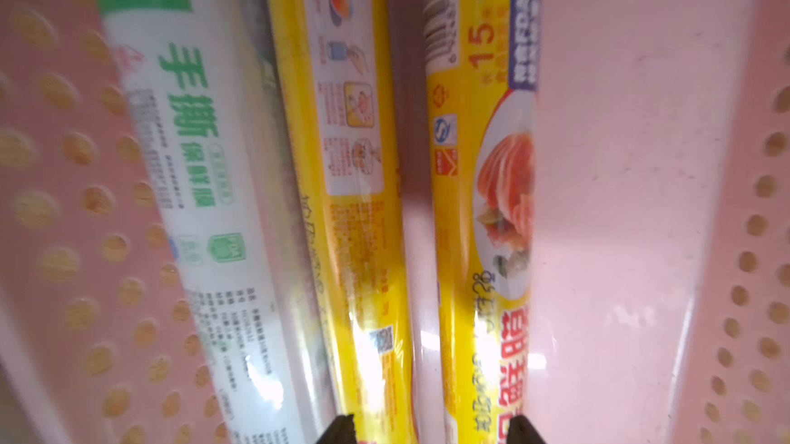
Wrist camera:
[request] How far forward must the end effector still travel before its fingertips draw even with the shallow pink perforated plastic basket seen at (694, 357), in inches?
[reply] 2.4 in
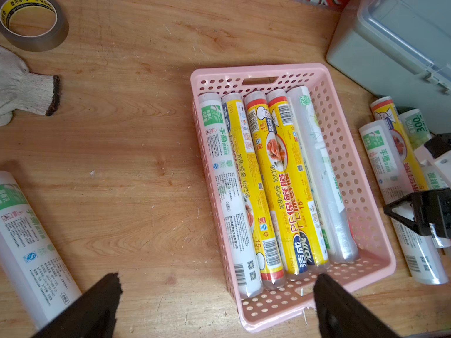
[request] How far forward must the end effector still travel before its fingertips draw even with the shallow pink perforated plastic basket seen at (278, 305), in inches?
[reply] 3.8 in
